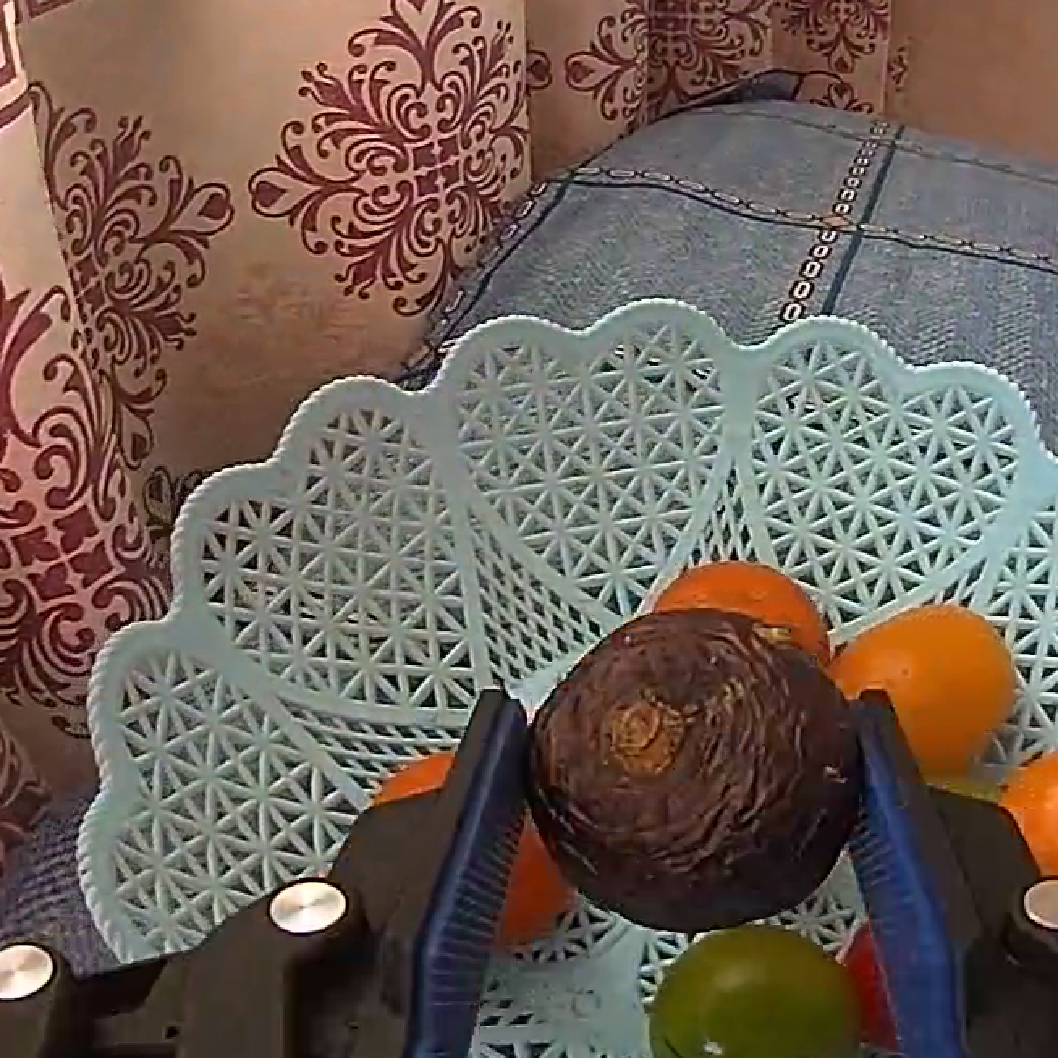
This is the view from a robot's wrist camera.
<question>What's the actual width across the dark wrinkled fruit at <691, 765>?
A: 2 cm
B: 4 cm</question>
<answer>B</answer>
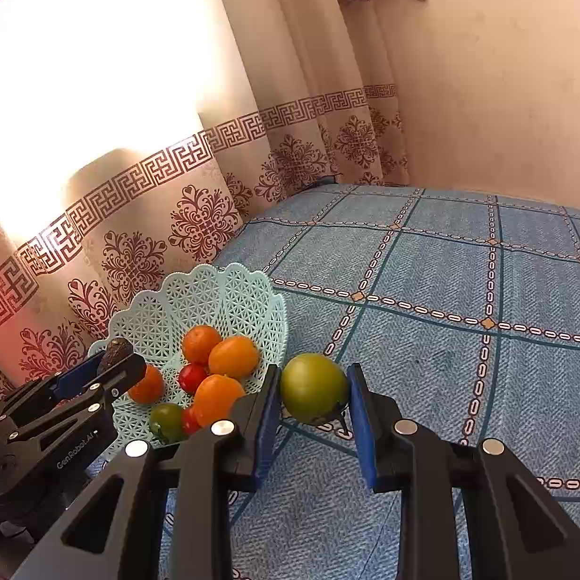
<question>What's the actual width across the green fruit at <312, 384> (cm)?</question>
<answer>3 cm.</answer>
